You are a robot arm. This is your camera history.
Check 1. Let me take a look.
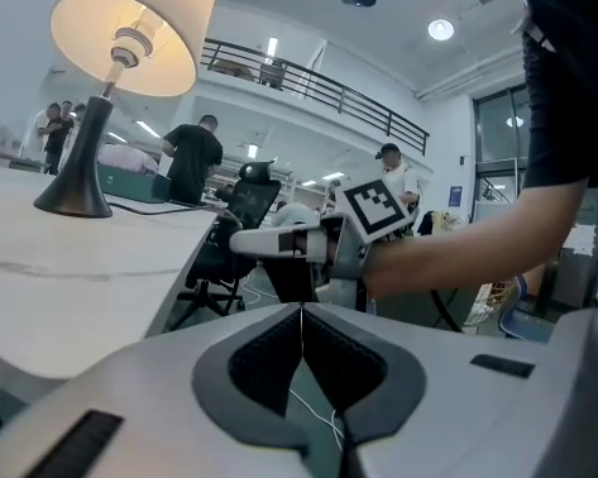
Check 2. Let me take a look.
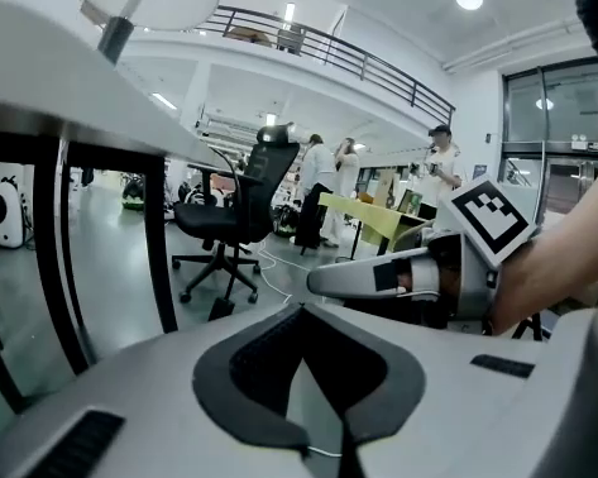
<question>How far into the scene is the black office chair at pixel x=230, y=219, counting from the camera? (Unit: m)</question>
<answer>The camera sees the black office chair at pixel x=230, y=219 at a depth of 1.04 m.</answer>
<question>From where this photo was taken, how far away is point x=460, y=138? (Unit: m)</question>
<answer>Relative to the camera, point x=460, y=138 sits at a depth of 3.22 m.</answer>
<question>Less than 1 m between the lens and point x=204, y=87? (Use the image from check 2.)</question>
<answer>No.</answer>
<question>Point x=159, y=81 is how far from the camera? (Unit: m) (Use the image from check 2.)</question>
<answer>The z-distance from the camera to point x=159, y=81 is 2.97 m.</answer>
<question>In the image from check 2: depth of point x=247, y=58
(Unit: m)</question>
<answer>The distance between the lens and point x=247, y=58 is 2.12 m.</answer>
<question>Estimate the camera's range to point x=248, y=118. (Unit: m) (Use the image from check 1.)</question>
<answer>Point x=248, y=118 sits 3.02 m from the camera.</answer>
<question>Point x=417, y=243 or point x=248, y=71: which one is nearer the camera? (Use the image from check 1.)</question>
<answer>Measured from the camera, the closer of point x=417, y=243 and point x=248, y=71 is point x=417, y=243.</answer>
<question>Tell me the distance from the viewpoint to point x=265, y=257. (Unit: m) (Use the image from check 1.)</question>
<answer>The estimated depth of point x=265, y=257 from the camera is 0.19 m.</answer>
